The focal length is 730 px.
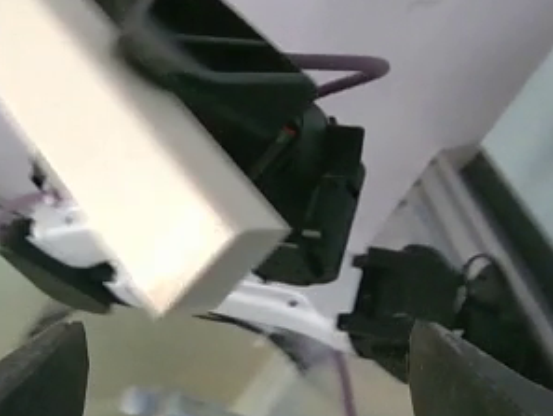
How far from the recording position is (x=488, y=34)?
0.766m

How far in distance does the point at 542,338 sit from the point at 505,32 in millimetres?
352

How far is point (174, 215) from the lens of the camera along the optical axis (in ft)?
0.496

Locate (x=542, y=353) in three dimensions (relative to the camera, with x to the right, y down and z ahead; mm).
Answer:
(199, 109, 544)

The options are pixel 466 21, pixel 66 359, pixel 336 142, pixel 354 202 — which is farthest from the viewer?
pixel 466 21

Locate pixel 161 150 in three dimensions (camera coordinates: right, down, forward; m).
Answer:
(-0.024, -0.012, 0.154)

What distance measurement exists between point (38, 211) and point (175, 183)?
40.0 centimetres

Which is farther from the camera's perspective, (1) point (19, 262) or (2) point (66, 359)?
(1) point (19, 262)

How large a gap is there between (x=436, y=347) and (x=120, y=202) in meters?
0.073

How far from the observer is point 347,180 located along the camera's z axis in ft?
1.269

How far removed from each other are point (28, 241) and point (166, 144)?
39.9 cm

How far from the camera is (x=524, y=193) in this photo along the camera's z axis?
664 millimetres

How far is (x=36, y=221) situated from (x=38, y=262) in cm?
3.0

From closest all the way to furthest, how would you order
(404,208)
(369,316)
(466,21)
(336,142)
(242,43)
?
(242,43) < (336,142) < (369,316) < (466,21) < (404,208)

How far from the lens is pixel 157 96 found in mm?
174

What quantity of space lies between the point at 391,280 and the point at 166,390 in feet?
1.509

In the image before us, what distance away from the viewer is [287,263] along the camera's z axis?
14.97 inches

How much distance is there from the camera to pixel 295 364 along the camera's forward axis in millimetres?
915

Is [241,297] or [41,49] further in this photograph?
[241,297]

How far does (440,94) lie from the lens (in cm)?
79.8

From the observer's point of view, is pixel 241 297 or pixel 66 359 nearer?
pixel 66 359

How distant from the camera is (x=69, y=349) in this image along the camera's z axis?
0.135m

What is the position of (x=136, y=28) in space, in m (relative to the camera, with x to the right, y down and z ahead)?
(-0.035, -0.044, 0.182)
